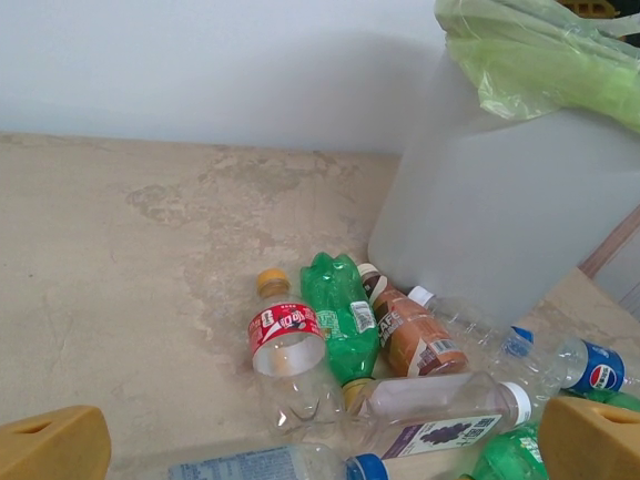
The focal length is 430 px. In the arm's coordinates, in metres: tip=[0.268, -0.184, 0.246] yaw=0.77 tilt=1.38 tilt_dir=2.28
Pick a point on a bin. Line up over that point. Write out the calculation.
Bin: at (499, 211)
Where the gripper would land: below the picture
Offset right in the picture ≈ 0.190 m
Offset up in the picture ≈ 0.288 m
Picture right, in the arm's axes = (cos(yaw), sin(yaw)) = (cos(0.77), sin(0.77)) = (0.718, 0.696)
Picture up, in the arm's axes = (-sin(yaw), cos(yaw)) = (-0.696, 0.718)
Move = offset right * picture right + offset up * picture up = 0.190 * (0.718, 0.696) + 0.288 * (-0.696, 0.718) = (-0.064, 0.339) m
New position = tip + move = (0.268, -0.184) + (-0.064, 0.339) = (0.204, 0.155) m
Distance to move = sqrt((-0.064)^2 + 0.339^2) = 0.345 m
Lined up already (within 0.02 m)? 0.345 >= 0.02, so no
